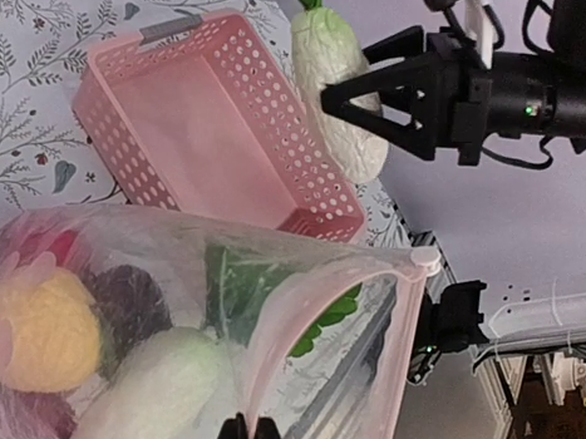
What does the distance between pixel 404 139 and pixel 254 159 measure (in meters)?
0.268

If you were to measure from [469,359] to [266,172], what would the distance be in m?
0.584

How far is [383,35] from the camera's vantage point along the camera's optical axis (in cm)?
63.0

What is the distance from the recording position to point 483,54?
0.228 meters

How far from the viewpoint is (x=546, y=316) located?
1.471ft

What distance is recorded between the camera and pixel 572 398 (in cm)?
296.6

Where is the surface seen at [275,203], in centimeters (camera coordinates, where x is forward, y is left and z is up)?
(51.0, 2.1, 1.9)

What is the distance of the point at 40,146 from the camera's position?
0.332 meters

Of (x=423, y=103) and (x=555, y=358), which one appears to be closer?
(x=423, y=103)

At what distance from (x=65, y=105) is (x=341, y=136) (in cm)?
26.3

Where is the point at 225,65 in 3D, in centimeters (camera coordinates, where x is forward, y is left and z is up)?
(48.3, 7.8, 18.3)

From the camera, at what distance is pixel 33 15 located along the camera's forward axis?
347 mm

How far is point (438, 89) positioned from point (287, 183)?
306mm

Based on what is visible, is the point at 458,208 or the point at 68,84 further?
the point at 458,208

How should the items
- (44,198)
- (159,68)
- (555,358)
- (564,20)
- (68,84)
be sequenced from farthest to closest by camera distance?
(555,358) → (159,68) → (68,84) → (44,198) → (564,20)

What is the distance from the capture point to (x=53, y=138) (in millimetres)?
341

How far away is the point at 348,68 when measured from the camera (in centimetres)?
25.9

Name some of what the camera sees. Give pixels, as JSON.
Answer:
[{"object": "zipper", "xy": [301, 292]}]
